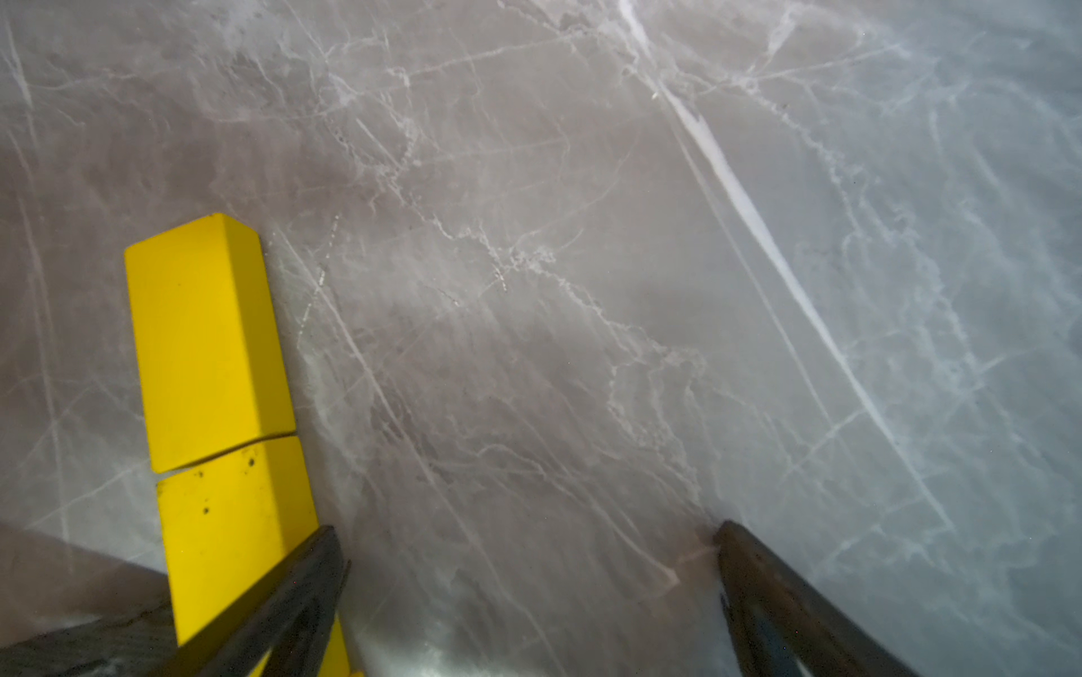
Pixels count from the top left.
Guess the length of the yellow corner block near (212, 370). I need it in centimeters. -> 6.1 cm
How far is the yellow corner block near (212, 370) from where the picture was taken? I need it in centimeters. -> 10.1 cm
